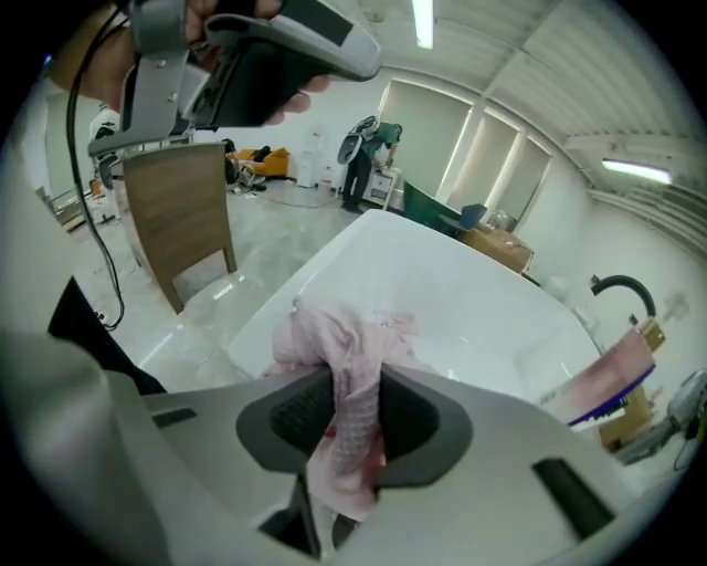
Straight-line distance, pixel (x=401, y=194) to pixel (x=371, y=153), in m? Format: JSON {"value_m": 1.22}
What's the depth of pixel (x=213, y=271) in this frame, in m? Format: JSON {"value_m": 0.94}
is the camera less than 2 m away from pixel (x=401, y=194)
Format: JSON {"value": false}
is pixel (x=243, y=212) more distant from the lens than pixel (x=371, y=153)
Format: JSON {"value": false}
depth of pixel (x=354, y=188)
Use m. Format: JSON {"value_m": 2.45}
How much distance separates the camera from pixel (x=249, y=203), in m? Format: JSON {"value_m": 1.89}
